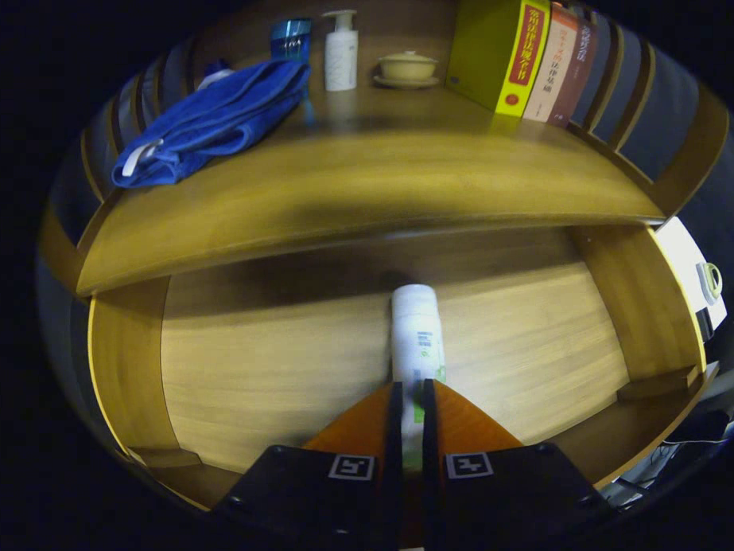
Query: Looking at this photo, what's the depth of the wooden drawer at x=273, y=377? Tell me briefly.
Result: Roughly 197 millimetres from the viewpoint.
Query: Looking at this photo, what's the depth of the point at x=227, y=321? Tell me briefly.
Result: Roughly 227 millimetres from the viewpoint.
Query: Looking at this photo, what's the depth of the point at x=322, y=378? Tell me briefly.
Result: Roughly 195 millimetres from the viewpoint.
Query: Looking at this photo, what's the depth of the point at x=277, y=318? Tell me briefly.
Result: Roughly 226 millimetres from the viewpoint.
Query: Looking at this photo, what's the depth of the point at x=576, y=357? Tell me briefly.
Result: Roughly 186 millimetres from the viewpoint.
Query: Looking at this photo, what's the depth of the point at x=517, y=232? Tell me briefly.
Result: Roughly 265 millimetres from the viewpoint.
Query: Checking: how far is the point at x=269, y=283 from my camera right now? Tell me briefly.
Result: Roughly 245 millimetres from the viewpoint.
